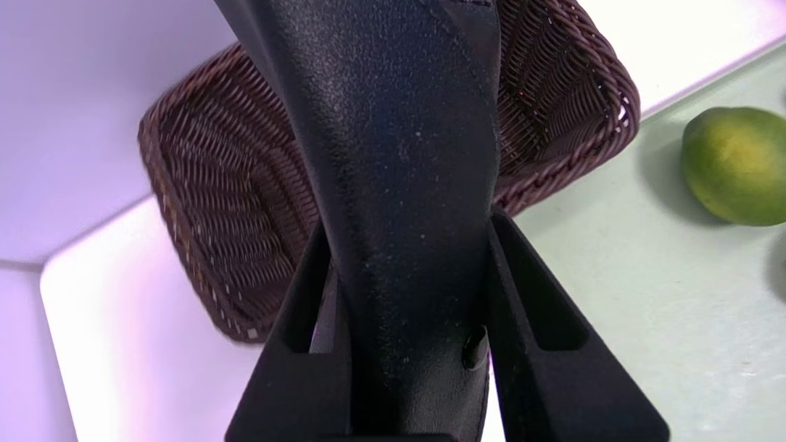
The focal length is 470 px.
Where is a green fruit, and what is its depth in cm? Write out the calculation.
Pixel: (753, 169)
Edge pixels: (753, 108), (753, 225)
Size in the image = 225 - 108 = 117 px
Actual size: about 7.3 cm
Depth = focal length * actual size / size in the image = 470 * 7.3 / 117 = 29.3 cm
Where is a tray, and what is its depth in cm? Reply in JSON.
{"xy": [676, 278], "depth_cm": 32.8}
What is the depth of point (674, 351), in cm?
31.9
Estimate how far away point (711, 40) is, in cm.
35.9
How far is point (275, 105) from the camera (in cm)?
37.8
